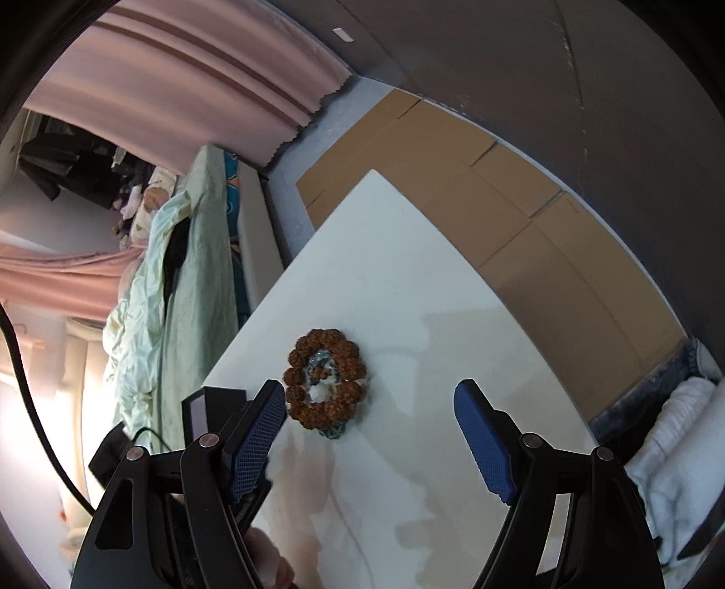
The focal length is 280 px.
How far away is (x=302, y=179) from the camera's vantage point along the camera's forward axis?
1.205 m

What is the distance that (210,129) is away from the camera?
42.25 inches

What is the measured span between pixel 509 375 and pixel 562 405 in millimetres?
38

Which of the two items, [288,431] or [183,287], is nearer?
[288,431]

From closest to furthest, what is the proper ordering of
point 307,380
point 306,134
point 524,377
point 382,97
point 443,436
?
1. point 524,377
2. point 443,436
3. point 307,380
4. point 382,97
5. point 306,134

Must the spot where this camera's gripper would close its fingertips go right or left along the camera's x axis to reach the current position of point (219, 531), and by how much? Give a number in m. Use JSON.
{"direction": "left", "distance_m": 0.033}

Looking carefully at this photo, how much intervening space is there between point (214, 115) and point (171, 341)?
1206 millimetres

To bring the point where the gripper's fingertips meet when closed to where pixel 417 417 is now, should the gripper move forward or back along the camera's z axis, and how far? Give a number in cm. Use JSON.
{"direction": "forward", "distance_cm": 5.1}

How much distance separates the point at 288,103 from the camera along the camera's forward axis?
1119mm

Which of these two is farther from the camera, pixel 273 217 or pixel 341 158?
pixel 273 217

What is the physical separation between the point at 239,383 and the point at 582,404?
23.69 inches

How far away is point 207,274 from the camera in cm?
61.7

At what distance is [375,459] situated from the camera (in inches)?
7.58

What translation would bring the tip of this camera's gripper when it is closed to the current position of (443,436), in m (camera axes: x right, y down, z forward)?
(0.049, 0.045, 0.035)

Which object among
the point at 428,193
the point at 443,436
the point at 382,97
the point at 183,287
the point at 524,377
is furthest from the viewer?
the point at 382,97

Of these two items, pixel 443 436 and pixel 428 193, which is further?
pixel 428 193

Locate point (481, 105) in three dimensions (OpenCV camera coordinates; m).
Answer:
(0.310, -0.555, 0.552)

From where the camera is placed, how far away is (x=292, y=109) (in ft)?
3.783

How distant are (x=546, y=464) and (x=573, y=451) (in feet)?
0.280

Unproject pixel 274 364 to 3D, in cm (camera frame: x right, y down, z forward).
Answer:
(-10.0, 5.8, 29.2)

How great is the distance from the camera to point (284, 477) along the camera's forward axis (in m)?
0.249

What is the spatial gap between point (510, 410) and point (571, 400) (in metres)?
0.037

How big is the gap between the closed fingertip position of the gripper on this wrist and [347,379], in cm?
7.7

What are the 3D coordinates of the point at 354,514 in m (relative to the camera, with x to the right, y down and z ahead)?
(-0.010, 0.170, 0.191)

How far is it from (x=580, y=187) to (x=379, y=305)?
0.585m

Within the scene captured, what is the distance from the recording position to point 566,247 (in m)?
0.482

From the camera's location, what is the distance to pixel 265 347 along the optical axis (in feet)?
1.014
